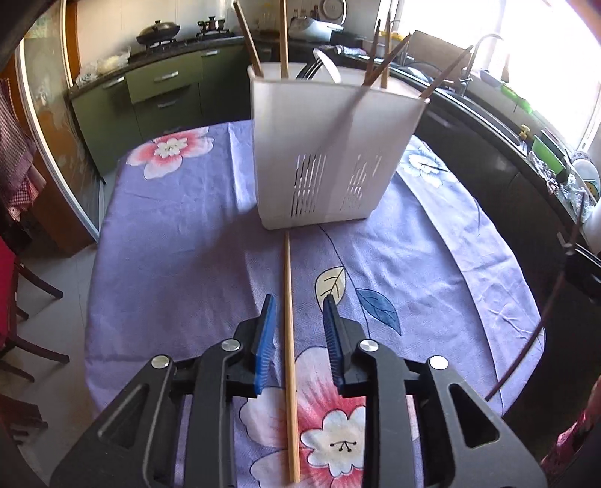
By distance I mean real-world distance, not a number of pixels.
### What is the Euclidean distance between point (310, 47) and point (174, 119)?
roughly 103.7 centimeters

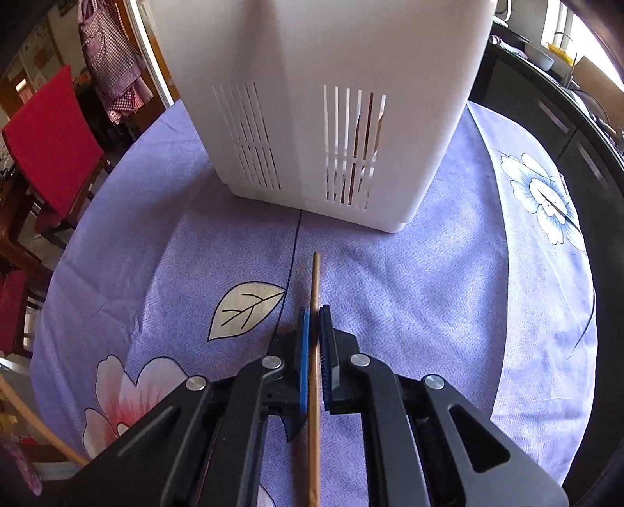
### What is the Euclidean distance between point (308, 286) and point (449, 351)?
roughly 9.5 centimeters

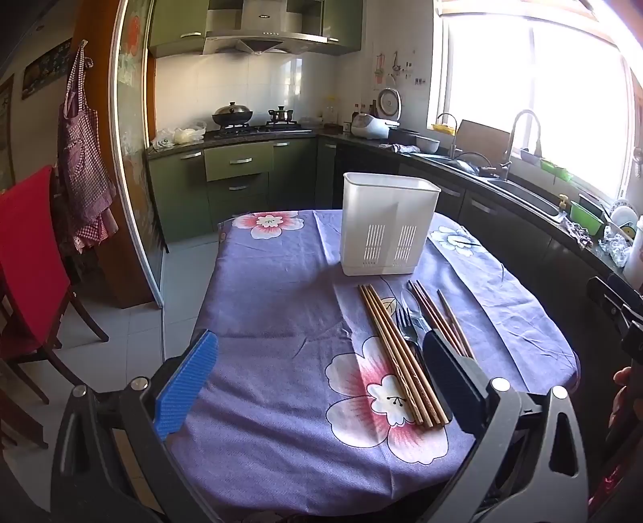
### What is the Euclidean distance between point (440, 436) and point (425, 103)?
roughly 190.1 centimeters

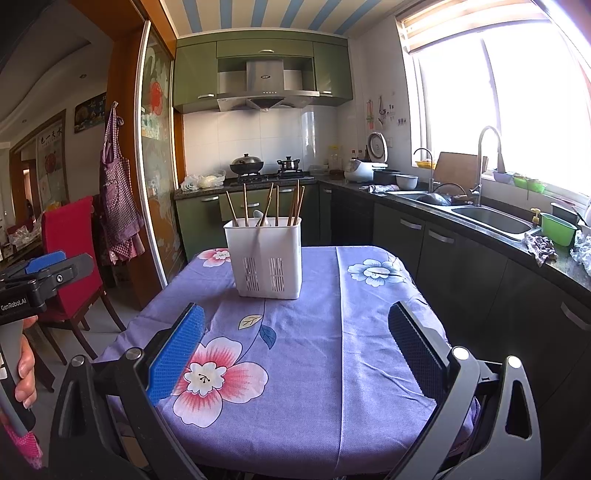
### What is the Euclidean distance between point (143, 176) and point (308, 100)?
roughly 165.5 centimeters

